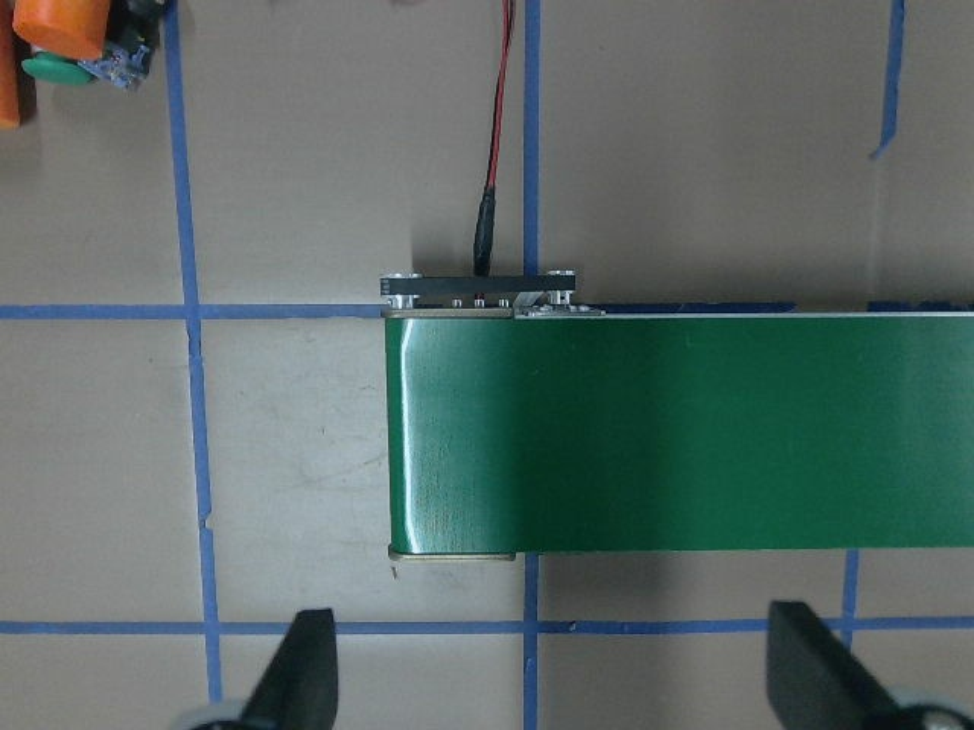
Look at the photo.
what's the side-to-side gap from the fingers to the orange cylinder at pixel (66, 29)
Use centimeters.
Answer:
26.3 cm to the left
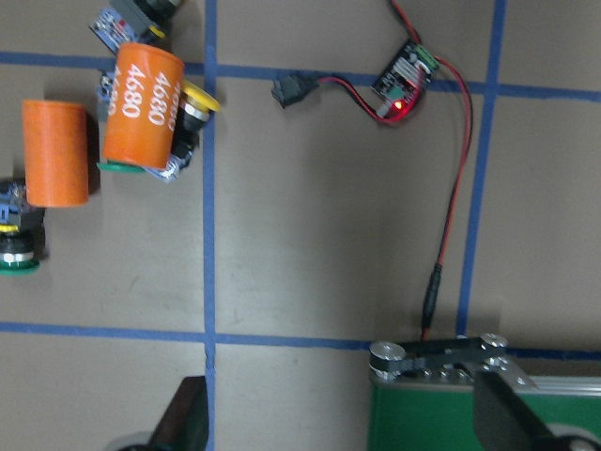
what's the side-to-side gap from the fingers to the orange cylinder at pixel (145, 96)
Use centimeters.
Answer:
12.9 cm to the left
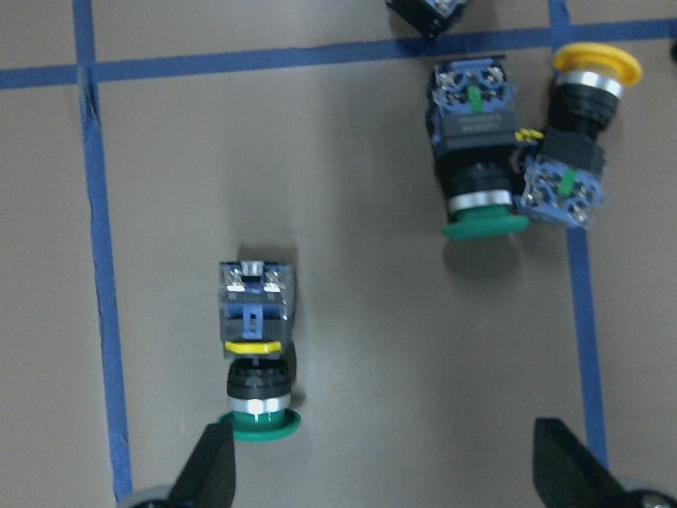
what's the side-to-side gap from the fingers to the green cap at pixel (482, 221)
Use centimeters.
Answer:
5.2 cm to the right
